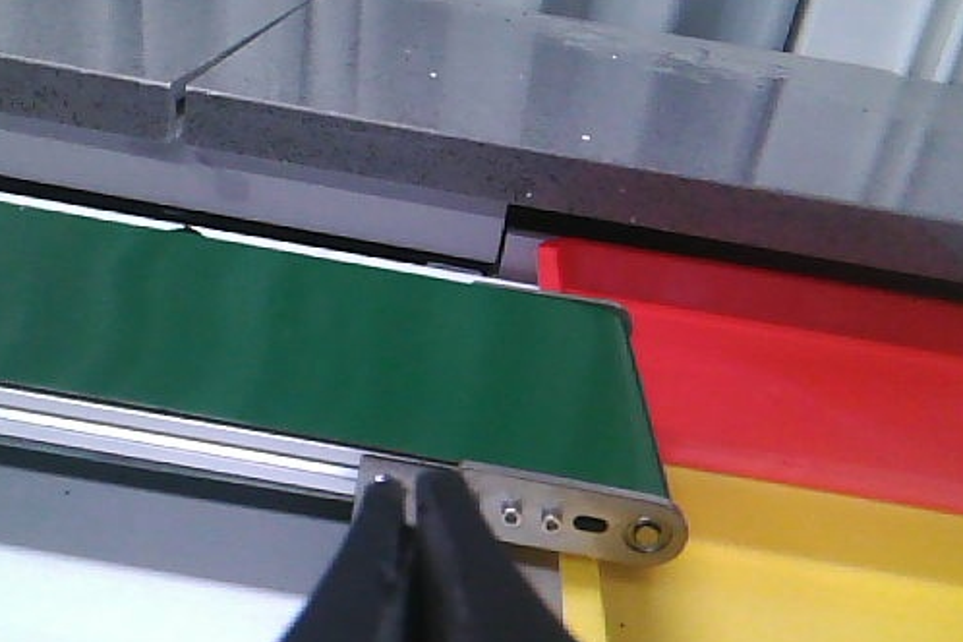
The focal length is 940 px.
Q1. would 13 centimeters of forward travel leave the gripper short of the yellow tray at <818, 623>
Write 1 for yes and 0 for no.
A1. 1

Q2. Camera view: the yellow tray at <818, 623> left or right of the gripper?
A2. Confirmed: right.

